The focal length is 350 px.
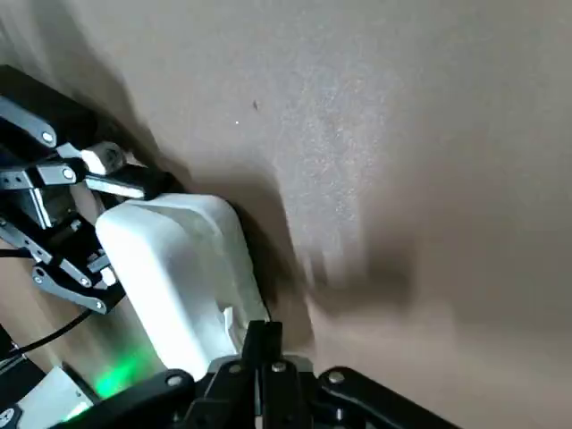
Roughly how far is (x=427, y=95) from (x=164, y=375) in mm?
111

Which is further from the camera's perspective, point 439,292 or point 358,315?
point 358,315

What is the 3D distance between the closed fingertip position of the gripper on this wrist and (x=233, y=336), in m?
0.021

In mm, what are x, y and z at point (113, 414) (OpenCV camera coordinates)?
(-45, 51, 88)

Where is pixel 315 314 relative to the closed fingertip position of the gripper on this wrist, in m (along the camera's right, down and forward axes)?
(0.022, -0.007, 0.012)

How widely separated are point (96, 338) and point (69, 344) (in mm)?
182

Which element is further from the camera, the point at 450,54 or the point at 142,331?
the point at 142,331

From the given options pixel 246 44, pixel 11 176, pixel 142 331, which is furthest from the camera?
pixel 142 331

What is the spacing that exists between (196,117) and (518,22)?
117 millimetres

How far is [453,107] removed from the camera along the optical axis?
0.304 feet

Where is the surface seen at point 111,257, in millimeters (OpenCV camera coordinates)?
(-87, 21, 170)

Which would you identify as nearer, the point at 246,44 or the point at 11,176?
the point at 246,44

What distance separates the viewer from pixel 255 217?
159 mm

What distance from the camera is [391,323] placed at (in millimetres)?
142

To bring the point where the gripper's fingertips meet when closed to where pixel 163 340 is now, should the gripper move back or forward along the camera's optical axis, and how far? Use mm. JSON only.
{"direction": "forward", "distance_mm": 26}

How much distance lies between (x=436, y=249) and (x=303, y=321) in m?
0.085

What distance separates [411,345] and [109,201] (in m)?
0.189

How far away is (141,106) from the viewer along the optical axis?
0.169m

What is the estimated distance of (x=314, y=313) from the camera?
16.8cm

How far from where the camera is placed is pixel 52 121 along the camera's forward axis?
163 mm

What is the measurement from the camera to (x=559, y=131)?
0.082 m

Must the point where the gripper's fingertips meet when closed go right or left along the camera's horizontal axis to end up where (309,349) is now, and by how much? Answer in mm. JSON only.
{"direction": "right", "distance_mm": 21}

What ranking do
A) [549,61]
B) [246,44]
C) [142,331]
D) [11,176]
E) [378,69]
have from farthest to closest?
[142,331] > [11,176] > [246,44] > [378,69] > [549,61]

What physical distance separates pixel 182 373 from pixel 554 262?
4.48 inches

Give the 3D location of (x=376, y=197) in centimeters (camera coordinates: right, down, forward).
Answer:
(3.1, -0.6, 11.9)

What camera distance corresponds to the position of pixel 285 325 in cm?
18.7

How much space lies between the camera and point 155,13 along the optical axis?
136mm
